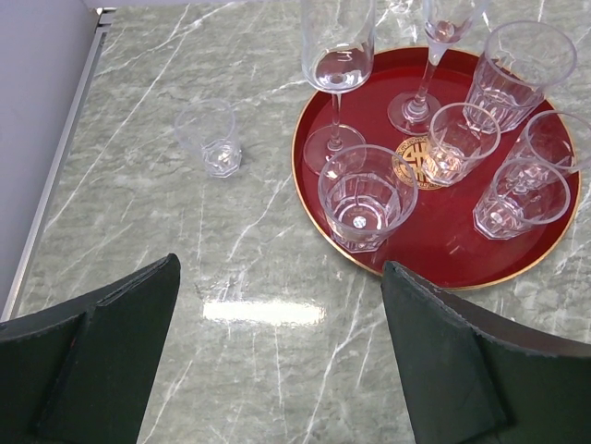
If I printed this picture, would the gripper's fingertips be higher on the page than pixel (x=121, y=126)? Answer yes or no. No.
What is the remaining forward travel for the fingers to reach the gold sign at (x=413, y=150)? 10.0 inches more.
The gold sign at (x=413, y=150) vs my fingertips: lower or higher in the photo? In the photo, the gold sign at (x=413, y=150) appears higher than the fingertips.
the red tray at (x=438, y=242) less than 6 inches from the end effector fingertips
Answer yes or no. no
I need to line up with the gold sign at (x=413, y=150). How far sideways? My estimate is 5.5 inches right.
